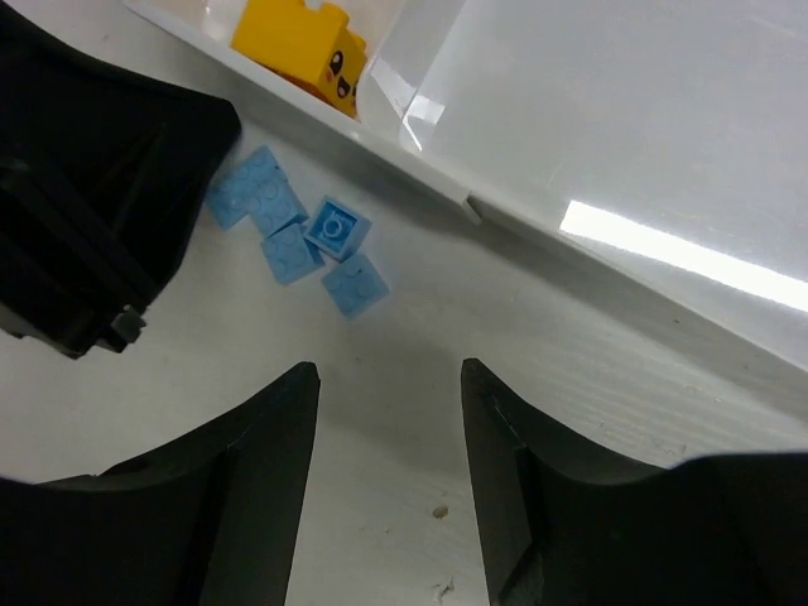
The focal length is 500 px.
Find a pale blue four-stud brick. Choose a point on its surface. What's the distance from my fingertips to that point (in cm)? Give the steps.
Where the fingertips would meet: pixel (388, 371), depth ≈ 14.9 cm
Pale blue four-stud brick: pixel (293, 258), depth ≈ 17.0 cm
Ahead = object depth - fingertip depth = 17.0 - 14.9 = 2.1 cm
Right of the fingertips ≈ -3.3 cm
Down from the fingertips ≈ -3.6 cm
Total distance = sqrt(ahead^2 + right^2 + down^2) = sqrt(2.1^2 + (-3.3)^2 + (-3.6)^2) = 5.3 cm
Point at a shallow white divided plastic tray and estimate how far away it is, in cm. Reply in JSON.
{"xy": [635, 129], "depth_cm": 14.9}
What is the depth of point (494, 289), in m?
0.164
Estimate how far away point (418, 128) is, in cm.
16.6
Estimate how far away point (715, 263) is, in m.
0.145
